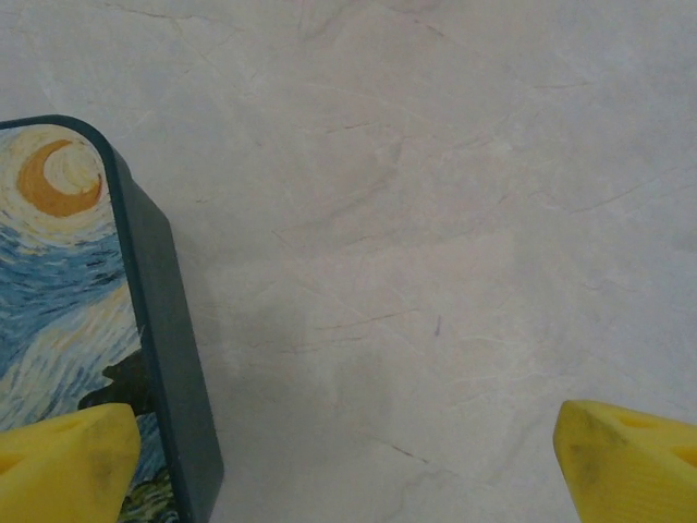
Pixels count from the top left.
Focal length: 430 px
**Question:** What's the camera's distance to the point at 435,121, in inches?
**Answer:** 8.3 in

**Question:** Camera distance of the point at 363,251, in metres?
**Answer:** 0.195 m

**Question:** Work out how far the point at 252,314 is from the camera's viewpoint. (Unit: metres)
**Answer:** 0.182 m

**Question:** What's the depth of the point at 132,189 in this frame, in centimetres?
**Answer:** 12.0 cm

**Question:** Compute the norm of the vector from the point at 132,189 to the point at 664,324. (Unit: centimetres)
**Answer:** 24.8 cm

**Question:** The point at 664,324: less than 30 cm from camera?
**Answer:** yes

